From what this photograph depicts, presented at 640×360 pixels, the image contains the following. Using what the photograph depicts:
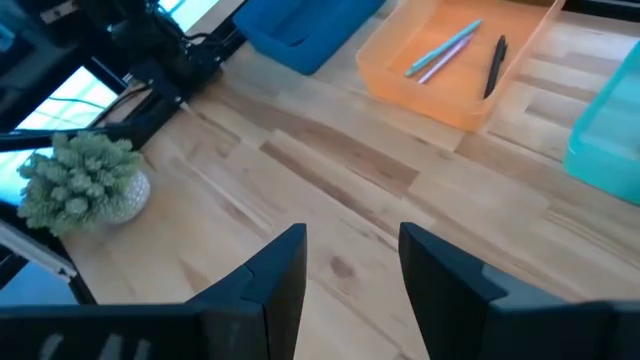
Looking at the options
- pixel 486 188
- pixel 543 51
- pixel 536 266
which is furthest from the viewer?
pixel 543 51

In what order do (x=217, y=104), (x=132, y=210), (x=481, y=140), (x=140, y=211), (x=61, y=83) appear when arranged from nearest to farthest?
(x=481, y=140) → (x=132, y=210) → (x=140, y=211) → (x=217, y=104) → (x=61, y=83)

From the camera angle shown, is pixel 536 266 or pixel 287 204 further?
pixel 287 204

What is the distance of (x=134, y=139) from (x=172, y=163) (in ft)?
0.317

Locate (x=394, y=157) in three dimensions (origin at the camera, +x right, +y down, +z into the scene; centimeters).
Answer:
(8.9, -3.1, 42.9)

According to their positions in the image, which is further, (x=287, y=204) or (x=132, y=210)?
(x=132, y=210)

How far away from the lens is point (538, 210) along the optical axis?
1.135 ft

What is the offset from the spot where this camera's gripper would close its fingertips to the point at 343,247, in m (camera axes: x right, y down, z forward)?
(0.009, 0.062, 0.282)

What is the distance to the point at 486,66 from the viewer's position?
0.451 metres

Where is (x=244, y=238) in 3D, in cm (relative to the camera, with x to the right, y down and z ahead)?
(-11.2, 7.8, 43.9)

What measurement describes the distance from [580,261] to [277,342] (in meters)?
0.359

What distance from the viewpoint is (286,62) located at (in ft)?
1.850

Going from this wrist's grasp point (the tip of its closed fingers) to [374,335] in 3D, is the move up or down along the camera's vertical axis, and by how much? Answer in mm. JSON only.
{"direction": "down", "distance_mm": 142}

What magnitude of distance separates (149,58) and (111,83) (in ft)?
0.892

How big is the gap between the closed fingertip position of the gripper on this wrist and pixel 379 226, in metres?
0.288

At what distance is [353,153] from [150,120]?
1.283 feet

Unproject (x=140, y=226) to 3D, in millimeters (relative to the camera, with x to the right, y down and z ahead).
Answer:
(-293, 72, 505)

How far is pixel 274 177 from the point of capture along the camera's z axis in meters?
0.472

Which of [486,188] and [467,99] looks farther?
[467,99]

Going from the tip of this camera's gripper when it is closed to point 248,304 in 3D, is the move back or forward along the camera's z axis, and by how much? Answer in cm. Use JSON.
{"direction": "back", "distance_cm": 5.2}

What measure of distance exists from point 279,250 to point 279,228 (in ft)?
1.160

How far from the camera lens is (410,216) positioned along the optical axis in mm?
385

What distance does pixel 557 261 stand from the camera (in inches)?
12.54

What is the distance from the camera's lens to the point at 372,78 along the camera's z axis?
453 millimetres

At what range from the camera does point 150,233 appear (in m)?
0.492

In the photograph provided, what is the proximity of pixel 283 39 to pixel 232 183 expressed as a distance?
0.312 meters

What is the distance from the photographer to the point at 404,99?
446 mm
